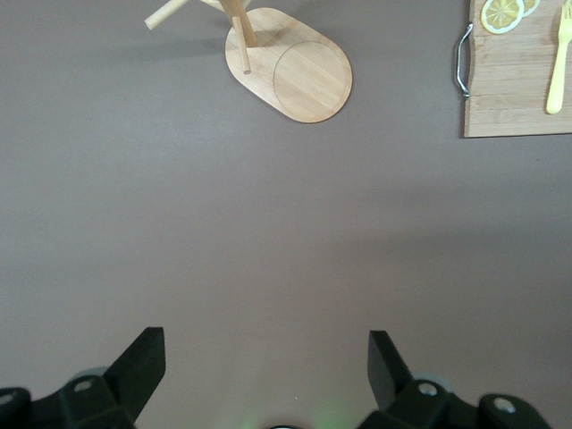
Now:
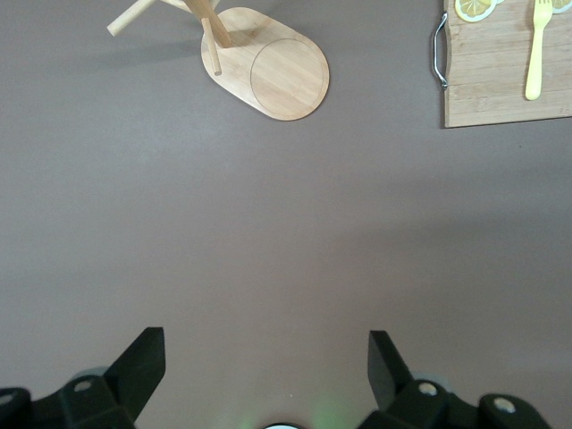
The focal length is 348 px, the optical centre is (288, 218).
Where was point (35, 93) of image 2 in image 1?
[56, 83]
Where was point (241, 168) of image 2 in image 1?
[259, 168]
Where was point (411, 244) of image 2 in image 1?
[424, 252]
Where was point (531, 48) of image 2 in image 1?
[554, 62]
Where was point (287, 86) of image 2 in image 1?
[309, 88]
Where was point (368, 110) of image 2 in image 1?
[389, 116]
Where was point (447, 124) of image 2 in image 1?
[466, 134]
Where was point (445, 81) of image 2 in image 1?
[467, 91]
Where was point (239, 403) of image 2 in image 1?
[244, 404]
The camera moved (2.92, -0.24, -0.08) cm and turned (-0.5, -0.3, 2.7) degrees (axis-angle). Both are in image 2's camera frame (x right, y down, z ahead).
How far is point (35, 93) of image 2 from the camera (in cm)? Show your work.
In image 1: (56, 83)
Lens distortion: small
With the camera's turn undone = (56, 83) rotated by (0.5, 0.3, -2.7) degrees = (52, 91)
Parallax in x = 52 − 35 = 17 px
Pixels from centre = 52 − 288 = -236 px
Depth = (focal length × move right − pixels from centre × move ahead) / parallax = (348 × 2.92 − (-236) × (-0.08)) / 17 = (1016.16 − 18.88) / 17 = 997.28 / 17 = 58.7 cm
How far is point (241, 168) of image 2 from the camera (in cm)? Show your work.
In image 1: (259, 168)
Lens distortion: small
With the camera's turn undone = (259, 168) rotated by (0.5, 0.3, -2.7) degrees = (258, 166)
Parallax in x = 258 − 241 = 17 px
Pixels from centre = 258 − 288 = -30 px
Depth = (focal length × move right − pixels from centre × move ahead) / parallax = (348 × 2.92 − (-30) × (-0.08)) / 17 = (1016.16 − 2.4) / 17 = 1013.76 / 17 = 59.6 cm
